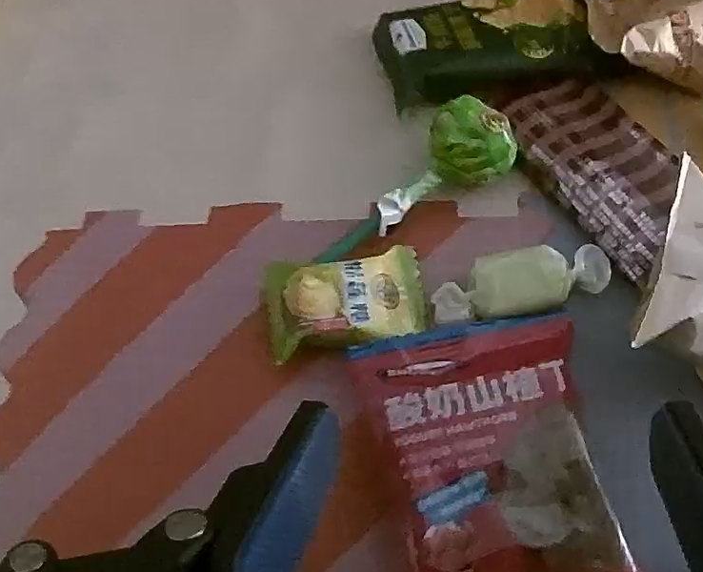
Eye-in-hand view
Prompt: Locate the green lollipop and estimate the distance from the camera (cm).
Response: (470, 134), 15.6 cm

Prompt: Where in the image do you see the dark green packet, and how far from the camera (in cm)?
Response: (474, 43), 17.9 cm

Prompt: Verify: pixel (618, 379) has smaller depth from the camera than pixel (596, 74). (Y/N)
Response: Y

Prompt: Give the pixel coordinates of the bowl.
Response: bowl not visible

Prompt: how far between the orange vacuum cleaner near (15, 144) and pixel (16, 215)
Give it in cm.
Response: not in this picture

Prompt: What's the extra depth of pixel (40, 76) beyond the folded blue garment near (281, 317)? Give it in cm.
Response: no folded blue garment visible

